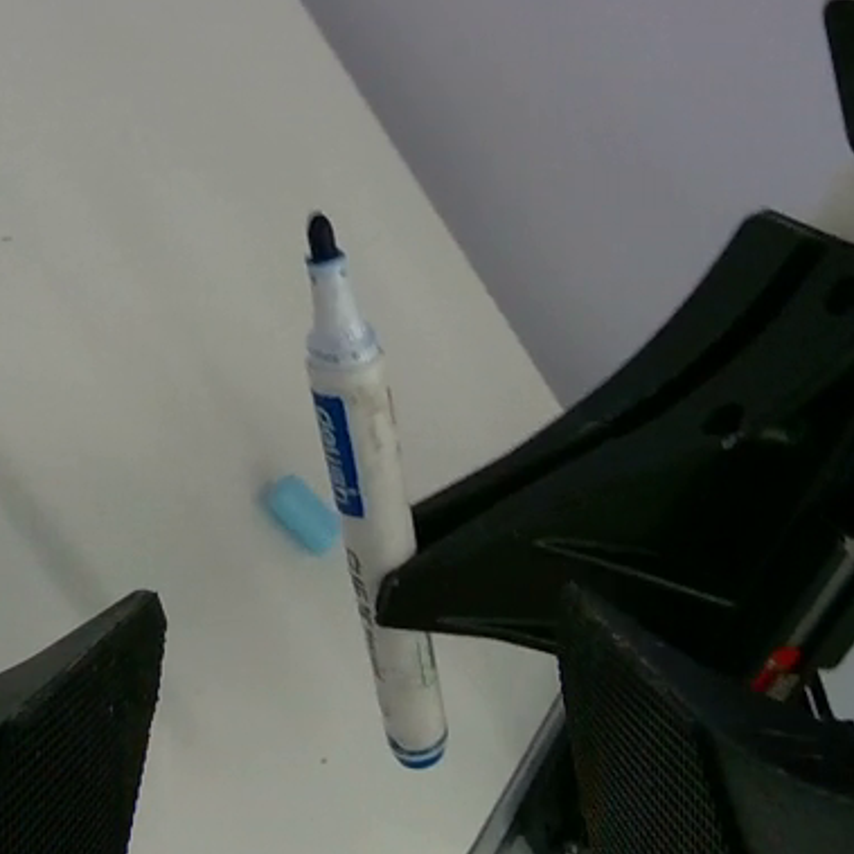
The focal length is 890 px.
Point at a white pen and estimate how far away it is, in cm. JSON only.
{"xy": [357, 431], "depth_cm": 16.7}
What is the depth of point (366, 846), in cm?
40.8
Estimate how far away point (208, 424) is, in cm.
44.8
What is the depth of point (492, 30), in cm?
71.3
